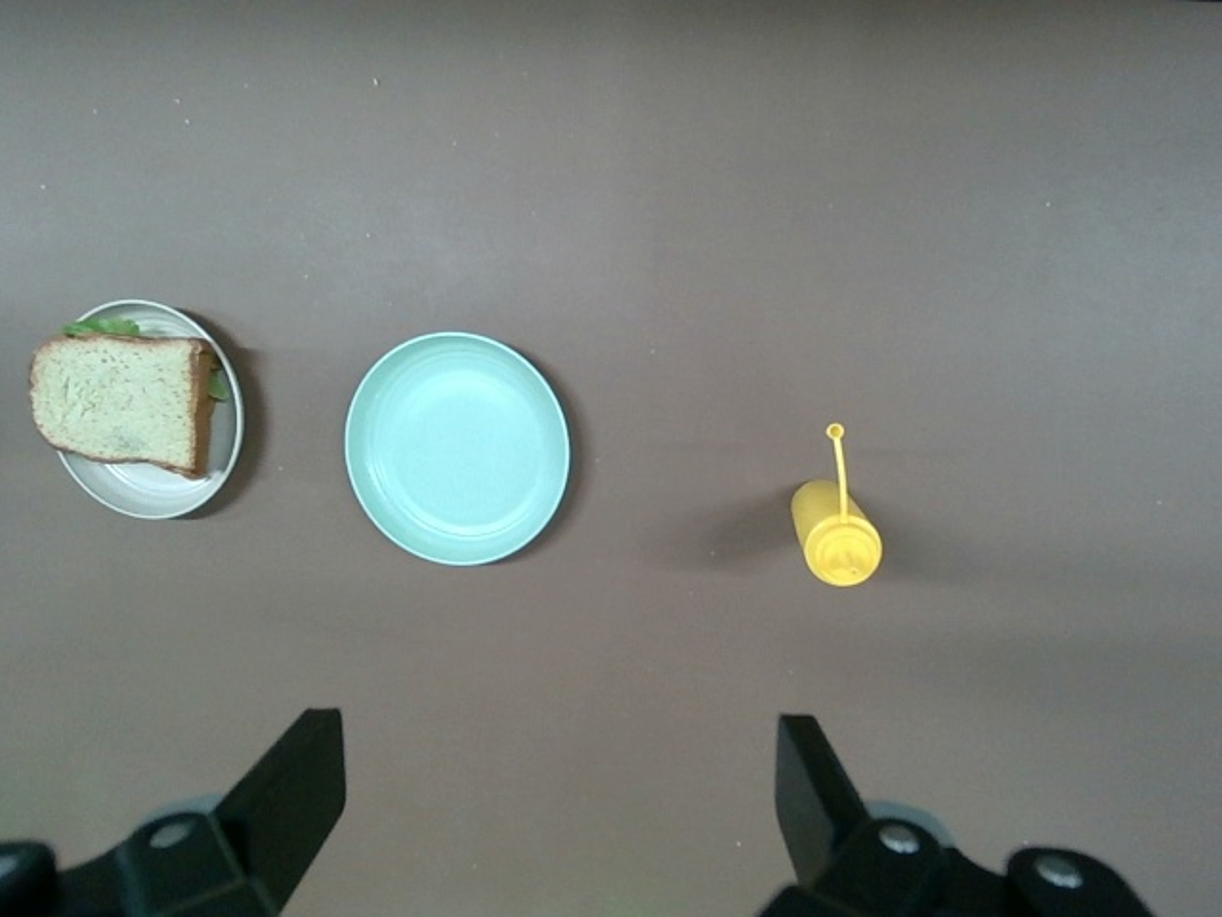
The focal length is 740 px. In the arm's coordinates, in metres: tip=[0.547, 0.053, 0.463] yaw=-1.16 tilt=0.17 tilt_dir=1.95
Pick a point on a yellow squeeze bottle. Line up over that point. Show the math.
Yellow squeeze bottle: pixel (842, 545)
Where the gripper would land: (689, 471)
Gap right in the picture: about 0.104 m
Gap up in the picture: about -0.027 m
Picture right, in the arm's axes = (cos(yaw), sin(yaw)) = (cos(-1.16), sin(-1.16)) = (0.399, -0.917)
Picture up, in the arm's axes = (-sin(yaw), cos(yaw)) = (0.917, 0.399)
Move = gap right * picture right + gap up * picture up = 0.104 * (0.399, -0.917) + (-0.027) * (0.917, 0.399) = (0.017, -0.106) m
New position = tip + move = (0.547, 0.053) + (0.017, -0.106) = (0.564, -0.053) m
Distance to move = sqrt(0.017^2 + (-0.106)^2) = 0.107 m
Already lined up (within 0.02 m)? 0.107 >= 0.02, so no
